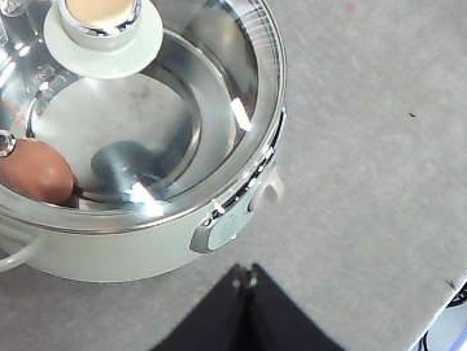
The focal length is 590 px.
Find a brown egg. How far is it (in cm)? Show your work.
Position in the image: (35, 173)
Opposite edges: (9, 155), (74, 191)
Size in pixels = √((74 - 9)² + (191 - 155)²) = 74 px
Physical size ≈ 5.1 cm
Depth = focal length · physical size / size in pixels = 590 · 5.1 / 74 = 40.7 cm
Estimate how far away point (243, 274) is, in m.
0.133
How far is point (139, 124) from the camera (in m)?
0.498
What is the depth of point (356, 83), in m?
0.565
